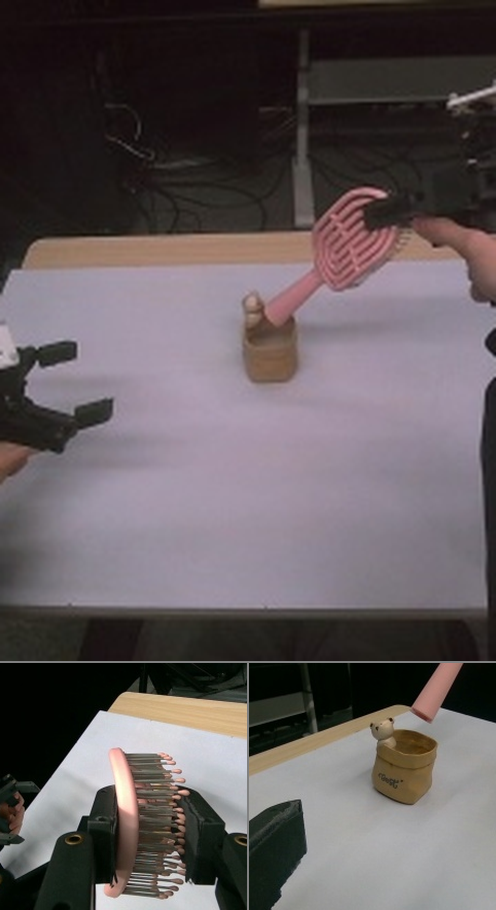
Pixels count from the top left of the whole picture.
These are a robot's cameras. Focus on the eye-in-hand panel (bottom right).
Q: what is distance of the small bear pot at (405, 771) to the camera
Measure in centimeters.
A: 29.0 cm
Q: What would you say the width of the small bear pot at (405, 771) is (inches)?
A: 3.0 in
